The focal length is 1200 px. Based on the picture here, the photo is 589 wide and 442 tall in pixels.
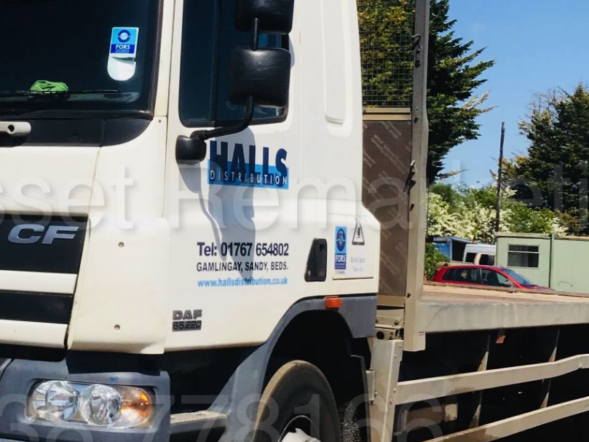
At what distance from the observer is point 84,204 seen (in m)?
4.10

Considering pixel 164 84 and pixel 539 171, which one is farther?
pixel 539 171

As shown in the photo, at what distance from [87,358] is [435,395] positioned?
110 inches

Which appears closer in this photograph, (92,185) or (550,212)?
(92,185)

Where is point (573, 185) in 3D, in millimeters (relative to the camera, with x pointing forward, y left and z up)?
(63253, -14043, 1845)

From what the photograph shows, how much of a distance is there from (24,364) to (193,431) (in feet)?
2.25

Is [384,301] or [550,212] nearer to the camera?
[384,301]

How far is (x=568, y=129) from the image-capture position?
219 ft

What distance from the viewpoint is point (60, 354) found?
4.16 m

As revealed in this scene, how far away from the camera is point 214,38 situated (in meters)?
4.50

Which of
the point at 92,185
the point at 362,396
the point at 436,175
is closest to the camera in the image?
the point at 92,185

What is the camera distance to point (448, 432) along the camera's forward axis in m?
7.12

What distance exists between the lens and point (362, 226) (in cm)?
572

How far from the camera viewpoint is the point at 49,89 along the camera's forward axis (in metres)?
4.26

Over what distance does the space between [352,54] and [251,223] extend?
1.35m

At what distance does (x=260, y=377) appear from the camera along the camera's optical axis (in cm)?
476

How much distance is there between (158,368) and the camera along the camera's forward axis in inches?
166

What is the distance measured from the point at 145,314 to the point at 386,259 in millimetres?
2269

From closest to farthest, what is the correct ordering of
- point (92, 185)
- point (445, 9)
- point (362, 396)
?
point (92, 185), point (362, 396), point (445, 9)

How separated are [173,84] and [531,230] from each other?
53261 millimetres

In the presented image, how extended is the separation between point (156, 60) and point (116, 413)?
4.08 ft

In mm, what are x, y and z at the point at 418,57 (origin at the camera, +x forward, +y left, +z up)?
(5996, -605, 803)

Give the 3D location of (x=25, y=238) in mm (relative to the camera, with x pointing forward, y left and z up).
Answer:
(4157, 949, -63)
